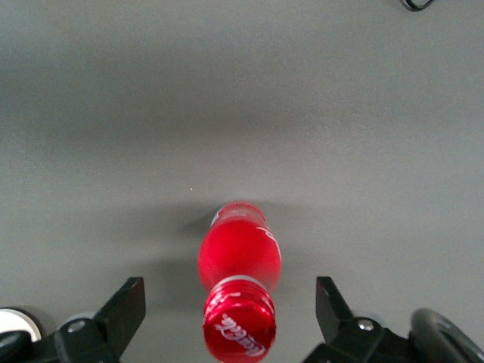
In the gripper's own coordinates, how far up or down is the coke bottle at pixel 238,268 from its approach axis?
up 11 millimeters

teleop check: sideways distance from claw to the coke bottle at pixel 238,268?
right 6 millimeters

